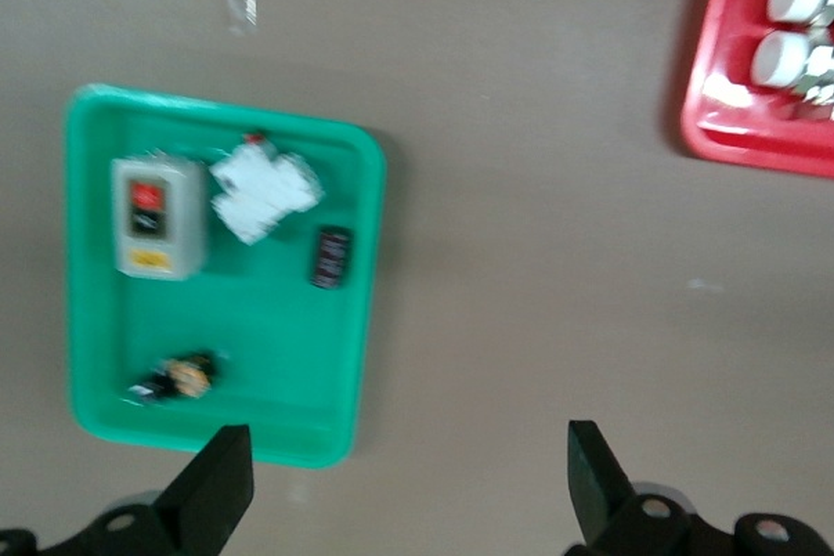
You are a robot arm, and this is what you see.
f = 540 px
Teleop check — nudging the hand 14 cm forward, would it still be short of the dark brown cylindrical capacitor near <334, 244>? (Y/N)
Y

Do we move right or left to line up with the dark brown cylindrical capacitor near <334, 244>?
Left

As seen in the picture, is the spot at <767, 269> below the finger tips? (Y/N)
N

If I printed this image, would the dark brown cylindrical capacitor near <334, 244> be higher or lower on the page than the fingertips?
Higher

